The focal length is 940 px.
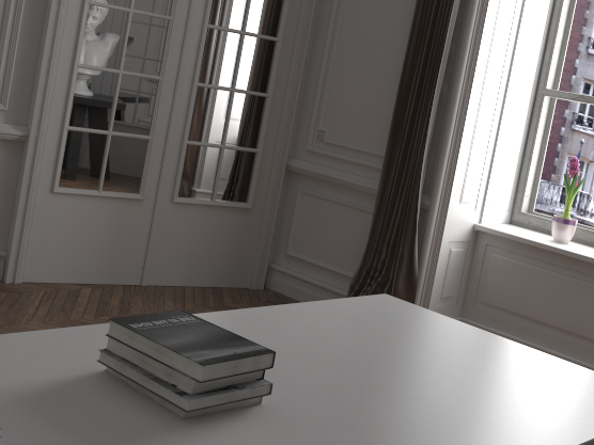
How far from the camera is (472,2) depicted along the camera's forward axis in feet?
15.9

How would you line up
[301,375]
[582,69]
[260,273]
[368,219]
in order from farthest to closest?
[582,69] → [260,273] → [368,219] → [301,375]

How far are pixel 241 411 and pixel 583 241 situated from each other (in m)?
3.89

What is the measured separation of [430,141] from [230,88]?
120 cm

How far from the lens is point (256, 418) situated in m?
1.73

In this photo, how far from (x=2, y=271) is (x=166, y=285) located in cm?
94

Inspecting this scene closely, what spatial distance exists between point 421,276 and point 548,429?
3.14m

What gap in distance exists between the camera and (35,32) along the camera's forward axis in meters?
4.77

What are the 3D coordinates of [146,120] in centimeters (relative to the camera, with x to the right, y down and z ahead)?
(-82, -56, 516)

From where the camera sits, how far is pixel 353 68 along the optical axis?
5.46 meters

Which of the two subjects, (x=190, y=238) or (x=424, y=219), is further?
(x=190, y=238)

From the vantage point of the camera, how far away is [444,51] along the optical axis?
16.0 ft

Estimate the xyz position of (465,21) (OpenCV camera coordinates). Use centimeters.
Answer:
(89, -106, 492)

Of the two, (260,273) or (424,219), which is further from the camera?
(260,273)

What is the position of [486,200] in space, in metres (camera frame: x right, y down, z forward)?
(1.06, -0.13, 5.29)

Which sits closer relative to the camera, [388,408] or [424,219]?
[388,408]

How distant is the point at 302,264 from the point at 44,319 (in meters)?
1.73

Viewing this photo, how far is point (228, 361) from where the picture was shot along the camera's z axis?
5.54 feet

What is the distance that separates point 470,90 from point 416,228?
31.2 inches

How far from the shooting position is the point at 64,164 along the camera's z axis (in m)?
4.98

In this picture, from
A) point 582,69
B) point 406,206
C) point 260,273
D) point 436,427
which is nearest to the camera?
point 436,427

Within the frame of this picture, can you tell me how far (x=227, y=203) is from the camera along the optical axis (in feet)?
18.2

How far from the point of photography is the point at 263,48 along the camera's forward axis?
5.43 m
